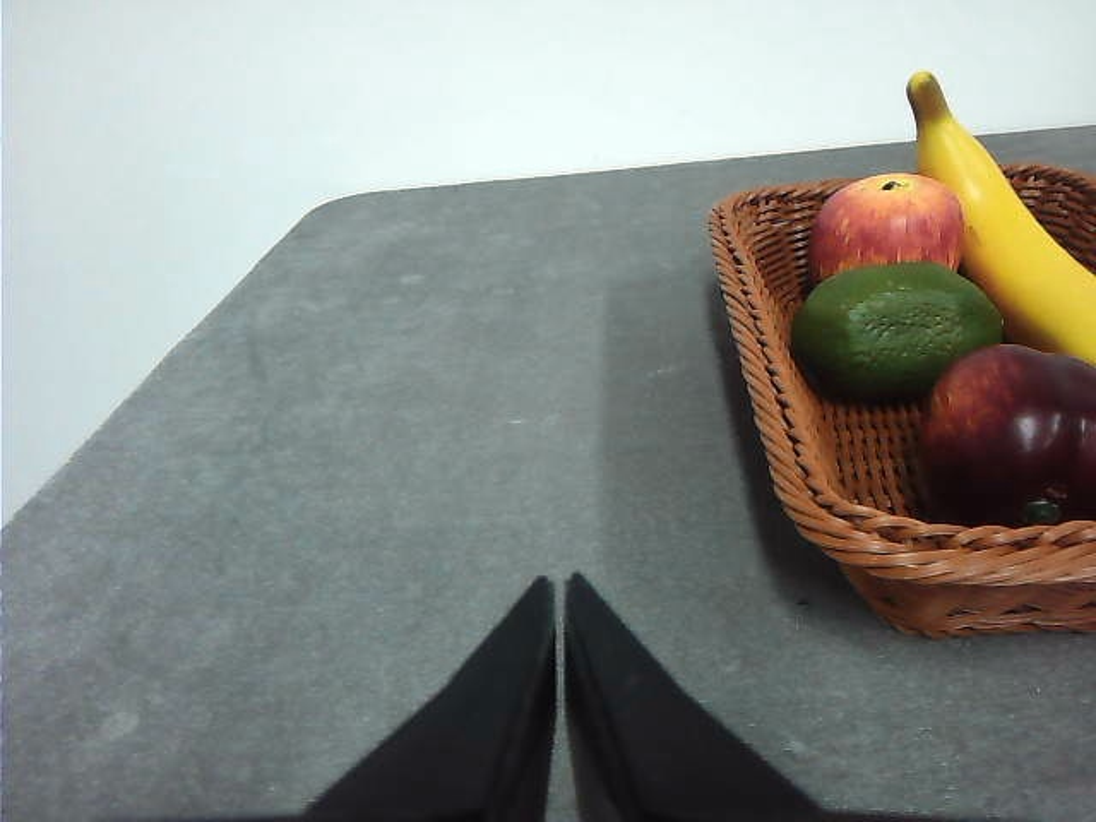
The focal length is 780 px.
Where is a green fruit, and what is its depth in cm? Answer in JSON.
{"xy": [877, 329], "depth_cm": 30.8}
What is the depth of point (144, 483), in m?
0.36
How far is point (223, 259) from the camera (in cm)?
75.4
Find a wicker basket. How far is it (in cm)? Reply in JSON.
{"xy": [937, 557], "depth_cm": 19.7}
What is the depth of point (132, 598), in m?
0.30
